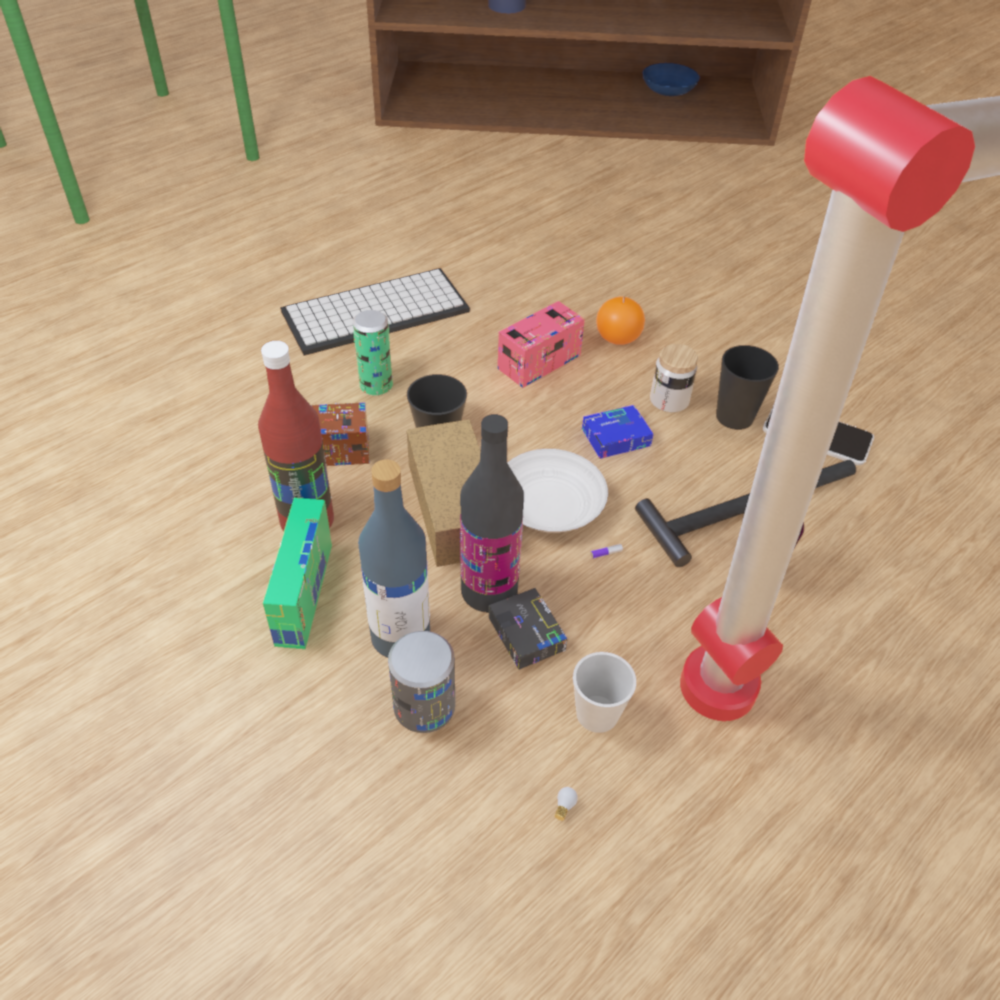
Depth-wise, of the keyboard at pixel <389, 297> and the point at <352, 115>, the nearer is the keyboard at pixel <389, 297>.
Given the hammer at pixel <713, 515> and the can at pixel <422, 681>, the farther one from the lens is the hammer.
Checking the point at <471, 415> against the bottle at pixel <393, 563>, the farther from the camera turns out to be the point at <471, 415>.
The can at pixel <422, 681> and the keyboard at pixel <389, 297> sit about 3 feet from each other.
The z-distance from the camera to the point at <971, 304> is 6 feet.
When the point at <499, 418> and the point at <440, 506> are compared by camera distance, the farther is the point at <440, 506>.
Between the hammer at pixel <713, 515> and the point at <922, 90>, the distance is 5 feet.
